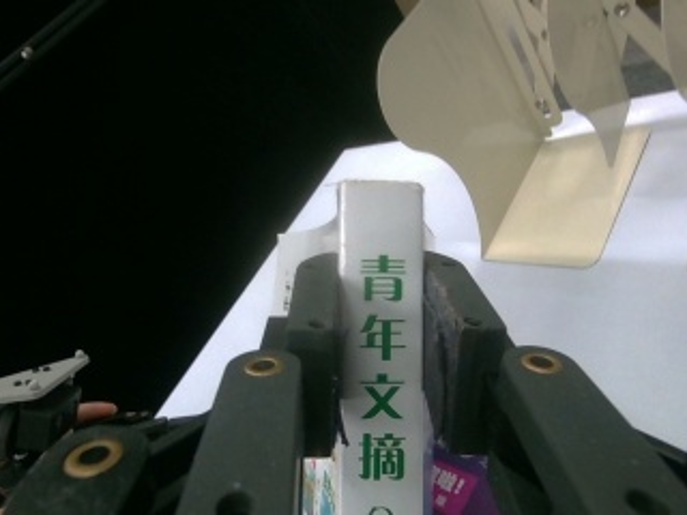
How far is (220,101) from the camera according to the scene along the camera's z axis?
4.462ft

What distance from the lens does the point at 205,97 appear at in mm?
1330

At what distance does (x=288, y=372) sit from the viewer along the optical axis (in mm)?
71

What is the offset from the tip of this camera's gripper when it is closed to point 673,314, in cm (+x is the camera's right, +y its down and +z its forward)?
(17.2, 2.4, 14.3)

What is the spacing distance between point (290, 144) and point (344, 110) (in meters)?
0.260

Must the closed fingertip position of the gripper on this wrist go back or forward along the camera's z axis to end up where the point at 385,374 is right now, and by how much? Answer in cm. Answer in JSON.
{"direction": "back", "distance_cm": 1.8}

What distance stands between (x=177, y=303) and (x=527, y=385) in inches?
52.76

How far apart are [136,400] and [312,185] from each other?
0.859 m

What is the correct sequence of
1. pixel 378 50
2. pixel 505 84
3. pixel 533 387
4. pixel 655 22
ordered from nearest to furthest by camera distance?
pixel 533 387
pixel 655 22
pixel 505 84
pixel 378 50

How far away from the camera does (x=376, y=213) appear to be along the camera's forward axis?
9.9 cm

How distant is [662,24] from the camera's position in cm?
25.5

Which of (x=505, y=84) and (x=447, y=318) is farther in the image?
(x=505, y=84)

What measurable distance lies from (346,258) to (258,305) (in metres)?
0.436

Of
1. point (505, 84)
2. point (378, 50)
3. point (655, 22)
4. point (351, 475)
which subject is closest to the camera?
point (351, 475)

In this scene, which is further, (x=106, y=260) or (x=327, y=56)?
(x=327, y=56)

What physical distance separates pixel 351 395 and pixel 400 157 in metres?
0.476

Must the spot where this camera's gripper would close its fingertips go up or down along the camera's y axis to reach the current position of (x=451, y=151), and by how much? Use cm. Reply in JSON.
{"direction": "up", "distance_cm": 8.3}

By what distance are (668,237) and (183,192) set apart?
1.221m

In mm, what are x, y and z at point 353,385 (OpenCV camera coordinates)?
(2, 26, 94)

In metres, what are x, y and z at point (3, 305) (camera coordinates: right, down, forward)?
(-0.774, 0.110, 1.038)

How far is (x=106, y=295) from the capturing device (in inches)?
46.53

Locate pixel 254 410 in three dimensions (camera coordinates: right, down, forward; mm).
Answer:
(-12, 21, 62)

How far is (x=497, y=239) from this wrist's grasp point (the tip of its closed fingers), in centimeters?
28.0

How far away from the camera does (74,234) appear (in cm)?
112.7

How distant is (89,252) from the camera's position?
115.3cm

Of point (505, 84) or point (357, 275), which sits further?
point (505, 84)

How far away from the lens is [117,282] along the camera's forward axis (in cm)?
119.9
